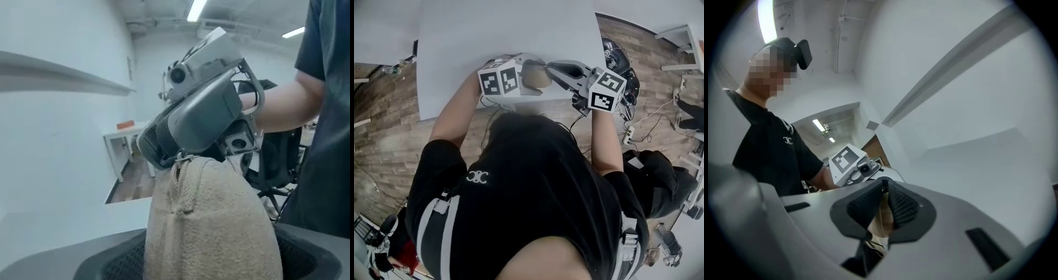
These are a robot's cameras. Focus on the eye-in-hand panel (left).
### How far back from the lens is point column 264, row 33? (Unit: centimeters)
338.8 centimeters

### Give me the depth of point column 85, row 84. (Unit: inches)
65.1 inches

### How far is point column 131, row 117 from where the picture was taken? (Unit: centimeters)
399.7 centimeters

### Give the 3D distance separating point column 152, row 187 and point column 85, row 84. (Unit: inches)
63.8 inches

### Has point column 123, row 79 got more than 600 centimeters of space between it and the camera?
nope

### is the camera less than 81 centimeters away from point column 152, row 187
nope

